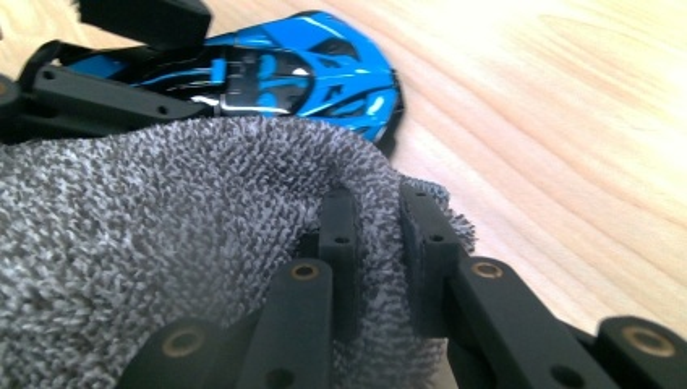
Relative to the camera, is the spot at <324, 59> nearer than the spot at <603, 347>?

no

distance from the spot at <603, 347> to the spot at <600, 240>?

approximately 7.5 centimeters

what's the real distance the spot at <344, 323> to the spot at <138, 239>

approximately 4.3 centimeters

